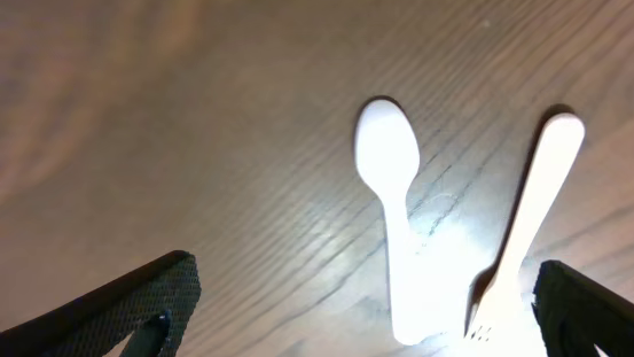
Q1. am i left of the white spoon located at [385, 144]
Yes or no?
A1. Yes

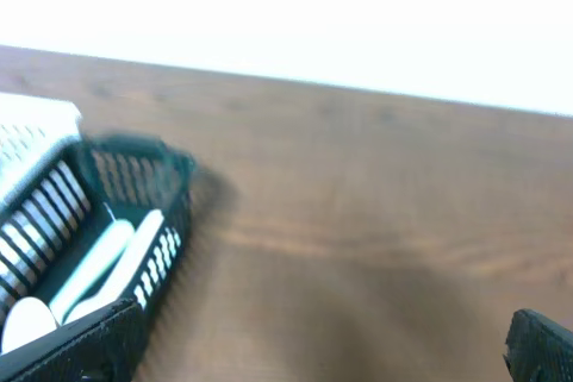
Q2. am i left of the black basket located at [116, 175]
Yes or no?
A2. No

